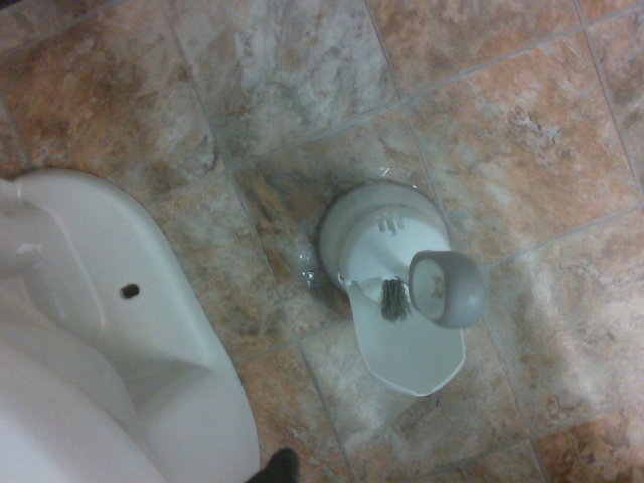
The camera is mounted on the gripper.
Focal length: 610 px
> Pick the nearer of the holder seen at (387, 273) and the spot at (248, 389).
The holder seen at (387, 273) is closer to the camera.
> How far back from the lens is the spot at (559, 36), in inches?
The depth is 24.8 in.
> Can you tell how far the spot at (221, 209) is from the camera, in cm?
About 65.7 cm.
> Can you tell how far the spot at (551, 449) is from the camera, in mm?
About 674 mm from the camera.
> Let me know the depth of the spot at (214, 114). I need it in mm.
It's about 648 mm away.
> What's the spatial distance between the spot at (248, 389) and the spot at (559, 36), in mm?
It comes to 498 mm.
